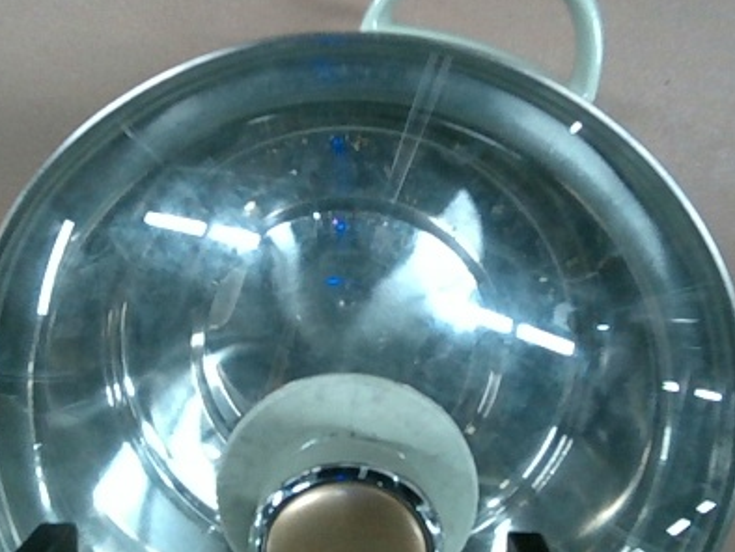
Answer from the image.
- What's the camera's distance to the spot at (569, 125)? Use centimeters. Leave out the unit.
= 20.3
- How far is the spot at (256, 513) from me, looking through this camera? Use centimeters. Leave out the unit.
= 16.2
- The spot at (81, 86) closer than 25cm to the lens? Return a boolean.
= false
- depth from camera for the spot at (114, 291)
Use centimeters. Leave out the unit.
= 22.7
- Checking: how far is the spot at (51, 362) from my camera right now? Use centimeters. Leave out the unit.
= 22.4
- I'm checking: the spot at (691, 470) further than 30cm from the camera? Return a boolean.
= false
